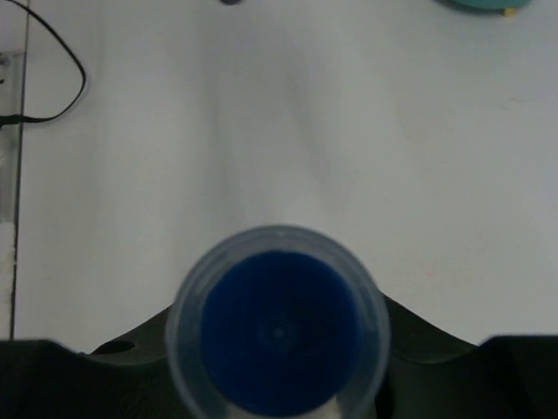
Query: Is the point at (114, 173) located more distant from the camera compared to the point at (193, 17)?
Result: no
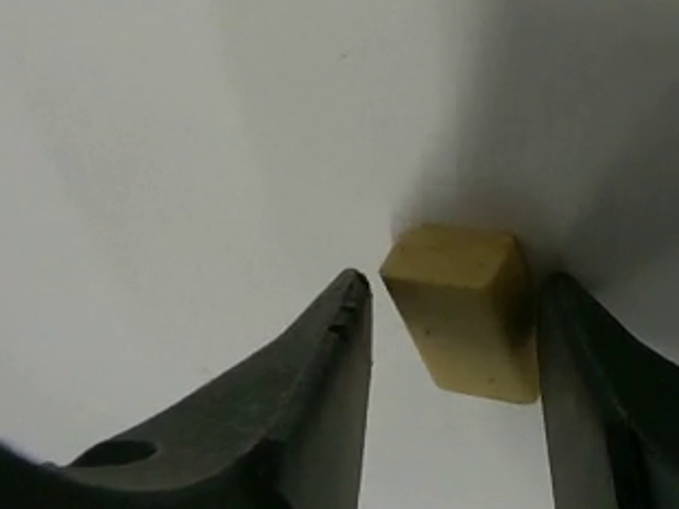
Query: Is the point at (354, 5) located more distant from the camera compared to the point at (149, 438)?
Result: yes
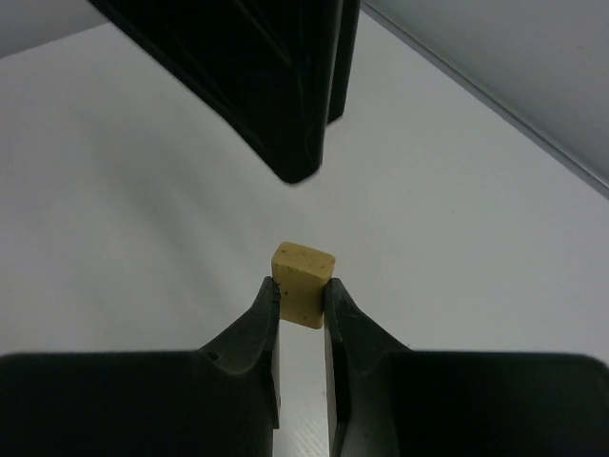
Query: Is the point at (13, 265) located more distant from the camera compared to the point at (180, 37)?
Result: yes
